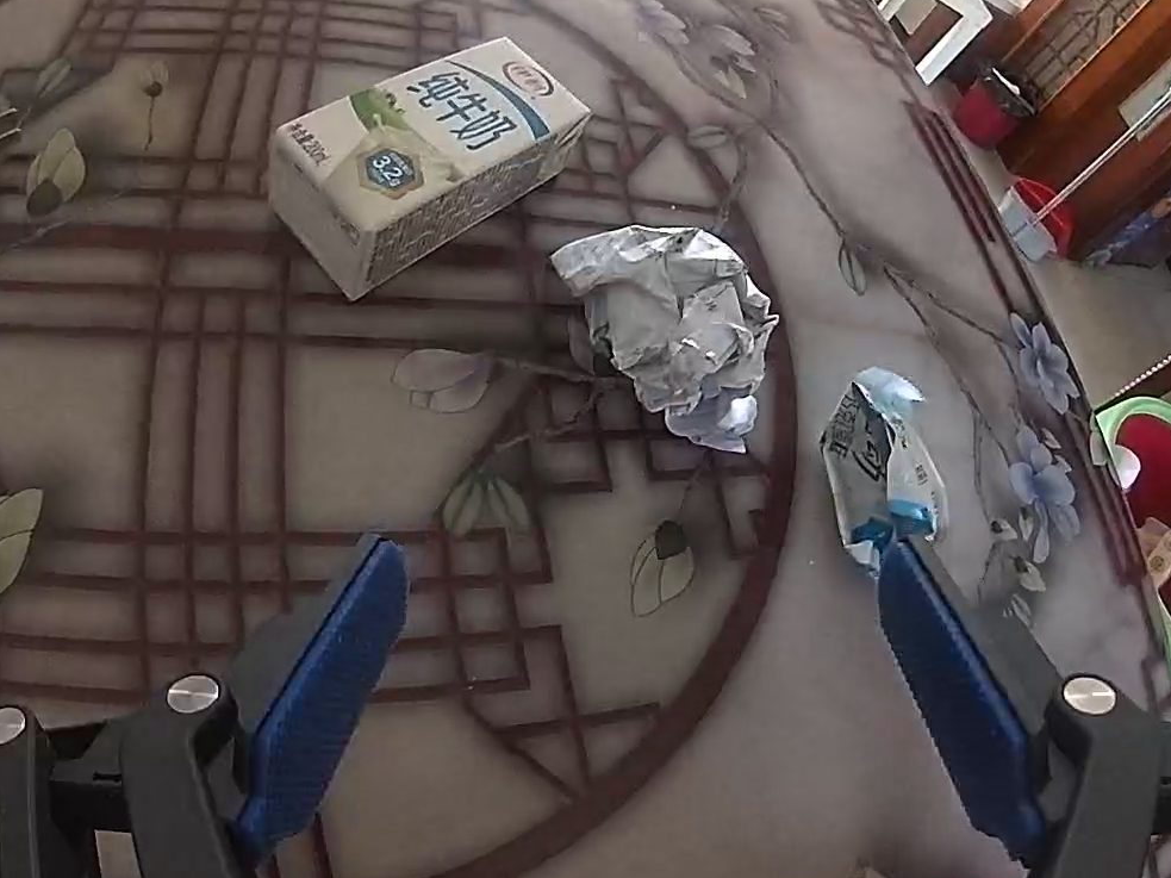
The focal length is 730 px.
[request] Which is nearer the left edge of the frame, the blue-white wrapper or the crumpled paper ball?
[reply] the crumpled paper ball
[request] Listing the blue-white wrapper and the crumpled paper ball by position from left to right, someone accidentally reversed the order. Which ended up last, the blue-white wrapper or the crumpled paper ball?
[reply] the crumpled paper ball
